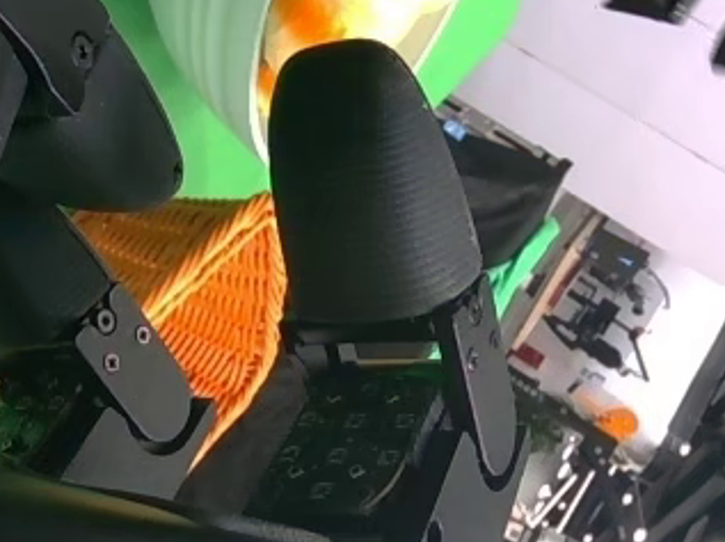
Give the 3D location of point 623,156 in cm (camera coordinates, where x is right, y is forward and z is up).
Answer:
(86.4, 294.0, 37.6)

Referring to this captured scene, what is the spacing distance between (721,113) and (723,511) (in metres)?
4.35

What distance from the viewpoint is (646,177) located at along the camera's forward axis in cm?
293.6

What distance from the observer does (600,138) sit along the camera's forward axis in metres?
2.96

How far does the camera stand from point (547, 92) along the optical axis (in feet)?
9.77

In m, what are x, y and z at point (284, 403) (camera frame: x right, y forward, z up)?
(-0.091, 1.044, -0.157)

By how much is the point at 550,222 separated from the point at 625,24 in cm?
149.3

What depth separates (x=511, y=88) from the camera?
3.06m

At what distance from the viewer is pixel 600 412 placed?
3.75 meters

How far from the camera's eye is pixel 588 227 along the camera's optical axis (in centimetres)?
350.9

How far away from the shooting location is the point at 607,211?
3.12 metres

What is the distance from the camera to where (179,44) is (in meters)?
0.39

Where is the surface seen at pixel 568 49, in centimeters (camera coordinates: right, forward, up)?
(65.0, 284.1, 69.3)

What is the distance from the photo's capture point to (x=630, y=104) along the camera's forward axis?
2.81 meters

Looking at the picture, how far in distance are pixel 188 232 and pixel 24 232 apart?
0.30 metres
